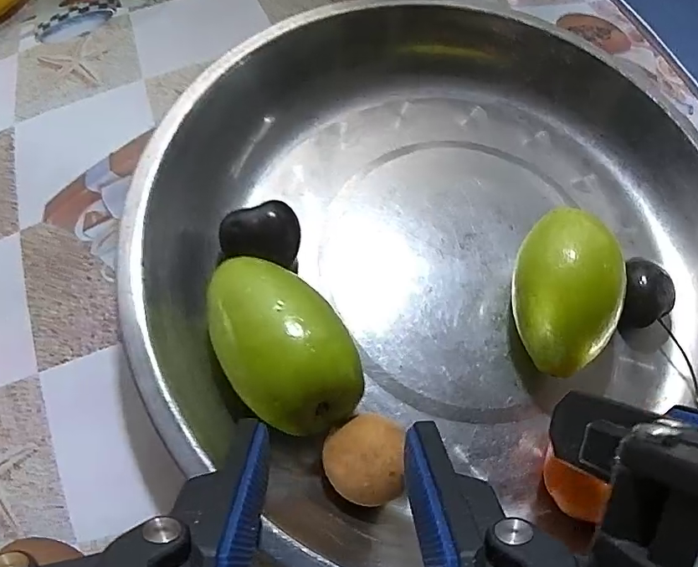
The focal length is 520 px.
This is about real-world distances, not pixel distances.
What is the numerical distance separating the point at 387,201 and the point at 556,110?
0.10m

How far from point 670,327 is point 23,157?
283mm

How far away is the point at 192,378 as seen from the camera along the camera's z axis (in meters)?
0.14

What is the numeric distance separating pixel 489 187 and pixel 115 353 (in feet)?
0.51

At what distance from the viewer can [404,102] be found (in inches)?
8.36

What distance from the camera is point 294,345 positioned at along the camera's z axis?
133mm

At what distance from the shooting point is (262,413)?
135 millimetres

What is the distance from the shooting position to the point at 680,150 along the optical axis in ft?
0.61

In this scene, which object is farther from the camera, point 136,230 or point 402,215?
point 402,215

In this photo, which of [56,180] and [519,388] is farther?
[56,180]

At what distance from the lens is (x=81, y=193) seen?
7.28 inches

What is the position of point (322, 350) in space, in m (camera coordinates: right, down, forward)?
(-0.007, 0.018, 0.134)

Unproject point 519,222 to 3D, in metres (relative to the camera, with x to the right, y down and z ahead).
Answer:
(0.067, -0.024, 0.194)

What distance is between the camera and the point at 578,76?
20.3 cm

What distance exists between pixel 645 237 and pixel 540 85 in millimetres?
83

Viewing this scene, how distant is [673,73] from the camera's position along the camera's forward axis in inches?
9.69

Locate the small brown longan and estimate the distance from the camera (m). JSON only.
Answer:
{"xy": [361, 468], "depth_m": 0.132}

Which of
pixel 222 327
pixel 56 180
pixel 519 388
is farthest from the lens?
pixel 56 180
